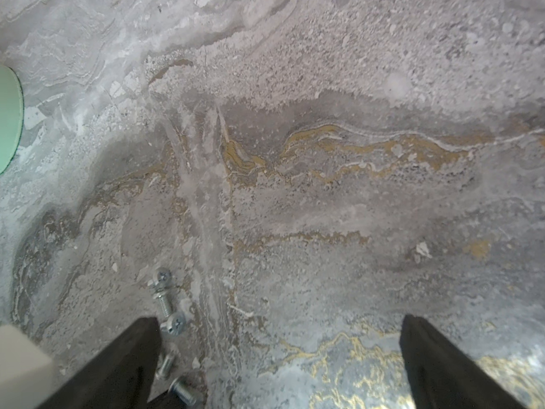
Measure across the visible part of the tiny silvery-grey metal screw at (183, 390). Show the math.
Physical size ≈ 1.8 cm
Edges: (174, 381), (195, 403)
Size in the image = √((195 - 174)² + (403 - 381)²) = 30 px
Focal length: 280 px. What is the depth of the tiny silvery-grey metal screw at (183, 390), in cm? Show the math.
Distance = focal length × physical size / size in the image = 280 × 1.8 / 30 = 16.8 cm
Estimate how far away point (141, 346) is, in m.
0.09
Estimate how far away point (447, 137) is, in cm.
12.5
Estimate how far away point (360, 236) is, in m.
0.14
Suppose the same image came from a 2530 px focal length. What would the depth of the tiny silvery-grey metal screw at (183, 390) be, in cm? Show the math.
Distance = focal length × physical size / size in the image = 2530 × 1.8 / 30 = 151.8 cm
